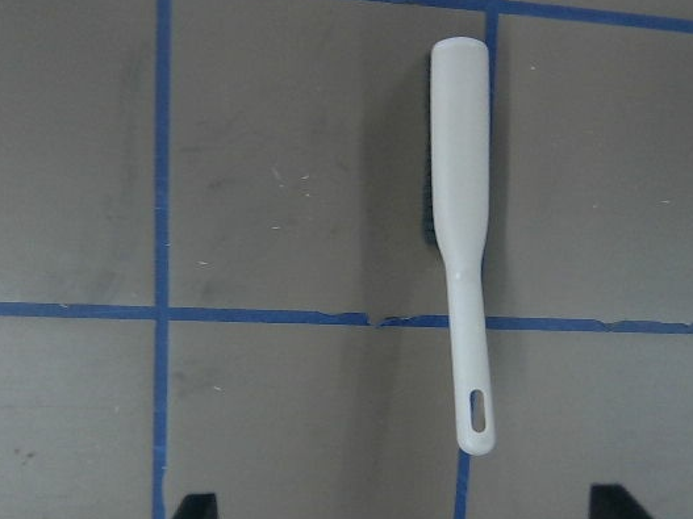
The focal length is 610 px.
How far does the point at (687, 355) lie from the point of view of this shot?
a) 49.7 centimeters
b) 86.6 centimeters
a)
How far does the point at (25, 291) lie from the point of view of this shot?
a) 90.9 centimeters
b) 43.4 centimeters
b)
How far does the point at (502, 50) lie from the point of view of this shot?
a) 90.9 centimeters
b) 45.8 centimeters
b)
How far does the point at (267, 385) lie from the point of view of this shot?
a) 25.3 centimeters
b) 46.0 centimeters
b)
How far does the point at (192, 352) lie from the point of view of this shot?
a) 98.2 centimeters
b) 20.7 centimeters
c) 213.6 centimeters
d) 45.1 centimeters
d)
How far does the point at (447, 256) lie from the point of view of this shot?
a) 41.7 centimeters
b) 65.1 centimeters
a)
For this image, determine the depth of the point at (65, 84).
a) 10.0 centimeters
b) 20.6 centimeters
c) 4.8 centimeters
d) 42.6 centimeters
d)
If you measured straight from the point at (65, 84) to the point at (502, 50) with a ruler, what would you get?
a) 31.3 centimeters
b) 14.3 centimeters
a)
